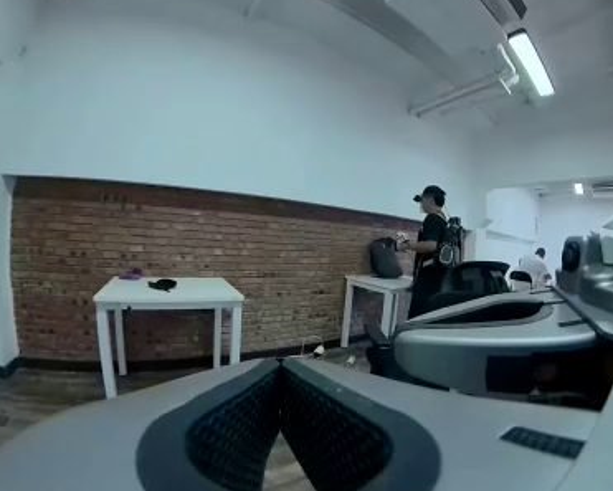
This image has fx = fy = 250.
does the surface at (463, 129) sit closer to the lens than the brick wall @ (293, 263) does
No
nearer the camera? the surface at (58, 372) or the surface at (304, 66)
surface at (58, 372)
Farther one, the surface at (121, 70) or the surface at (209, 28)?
surface at (209, 28)
